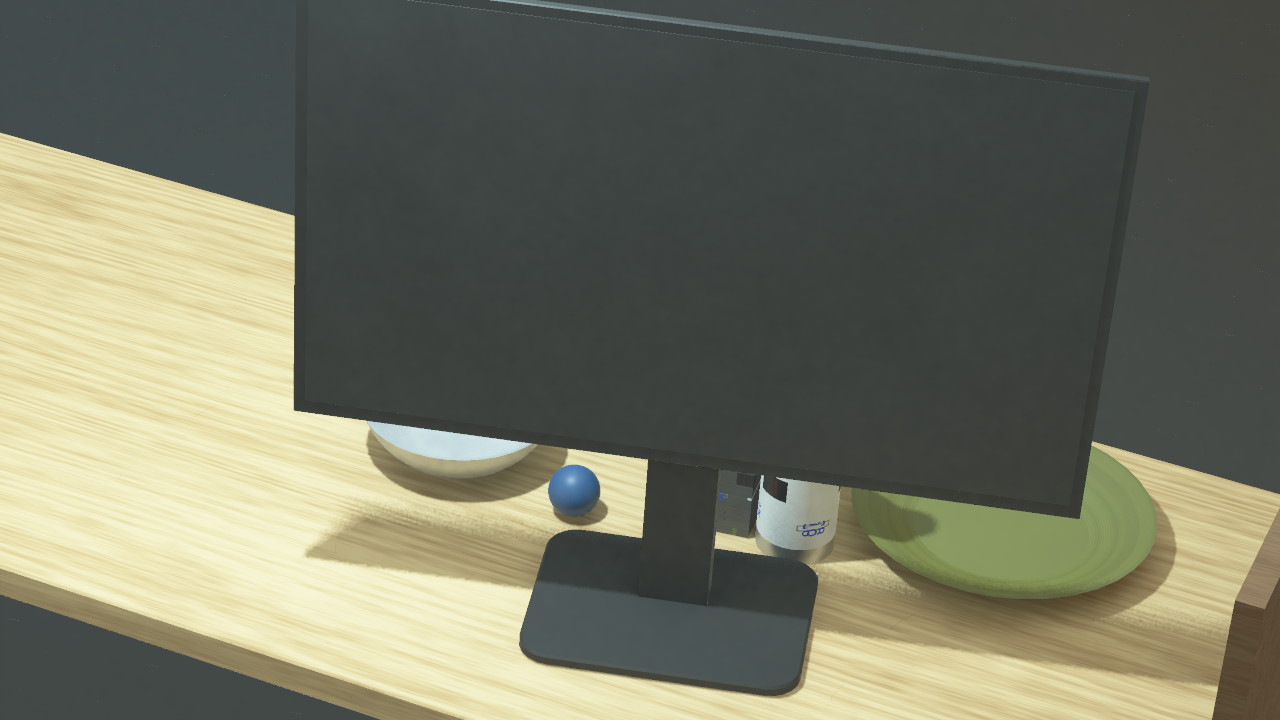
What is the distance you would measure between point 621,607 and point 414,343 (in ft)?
0.905

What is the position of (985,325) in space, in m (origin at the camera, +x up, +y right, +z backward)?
(0.025, 0.253, -2.536)

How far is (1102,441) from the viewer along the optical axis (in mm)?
4140

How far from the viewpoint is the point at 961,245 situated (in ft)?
8.210

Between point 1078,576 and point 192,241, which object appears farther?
point 192,241

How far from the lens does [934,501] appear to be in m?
2.873

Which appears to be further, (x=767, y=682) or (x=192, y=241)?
(x=192, y=241)

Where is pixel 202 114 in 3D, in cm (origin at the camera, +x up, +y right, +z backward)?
(33.0, -58.9, -466.6)

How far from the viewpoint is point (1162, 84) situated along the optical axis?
192.94 inches

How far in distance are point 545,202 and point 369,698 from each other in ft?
1.344

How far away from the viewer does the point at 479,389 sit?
8.646 ft

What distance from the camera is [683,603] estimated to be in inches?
107.34

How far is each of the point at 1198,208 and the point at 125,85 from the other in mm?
1457

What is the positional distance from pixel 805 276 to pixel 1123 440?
5.506ft

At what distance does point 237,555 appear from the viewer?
108.68 inches

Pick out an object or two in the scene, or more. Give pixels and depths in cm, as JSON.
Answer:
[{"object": "ball", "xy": [574, 490], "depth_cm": 280.4}]

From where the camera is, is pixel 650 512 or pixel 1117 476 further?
pixel 1117 476

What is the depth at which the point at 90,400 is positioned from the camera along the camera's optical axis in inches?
115.33
